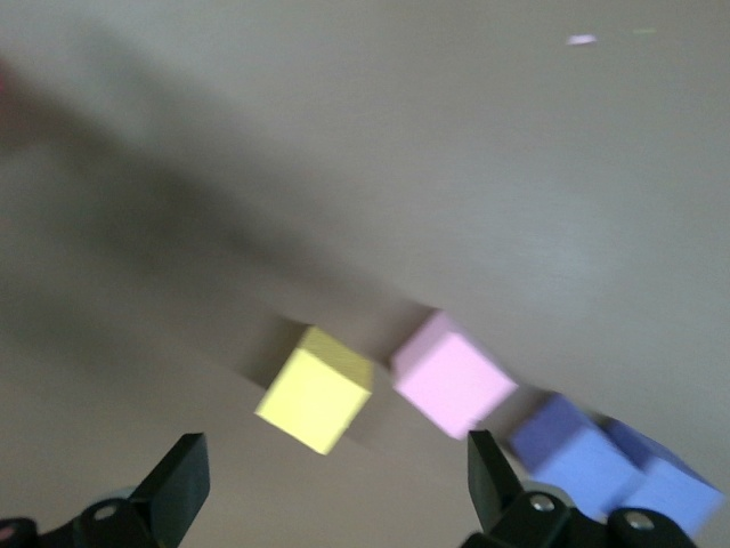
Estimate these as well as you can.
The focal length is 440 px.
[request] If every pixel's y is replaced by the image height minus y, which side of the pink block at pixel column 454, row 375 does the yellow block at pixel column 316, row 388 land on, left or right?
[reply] left
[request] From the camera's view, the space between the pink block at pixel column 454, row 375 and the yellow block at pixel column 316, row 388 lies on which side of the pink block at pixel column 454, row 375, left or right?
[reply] left
